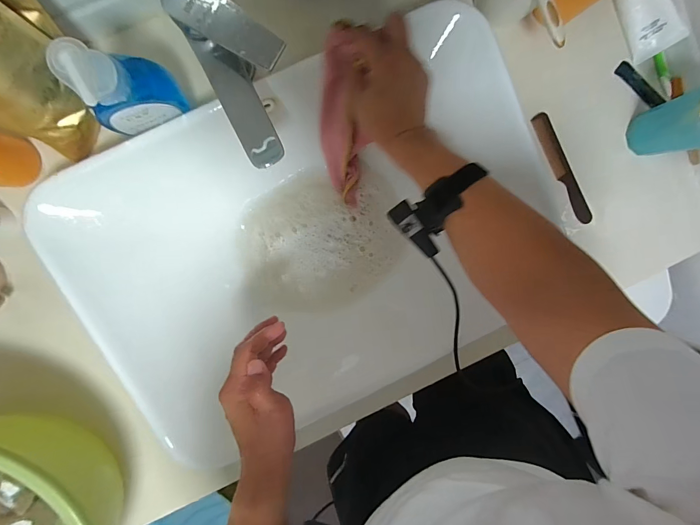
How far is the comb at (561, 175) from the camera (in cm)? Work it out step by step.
Edge pixels: (536, 113), (586, 224)
Physical size ~ 17.6 cm
Apparent size = sqrt((586 - 536)**2 + (224 - 113)**2) = 122 px
Focal length ~ 350 px
Depth = focal length * physical size / apparent size = 350 * 17.6 / 122 = 50.5 cm
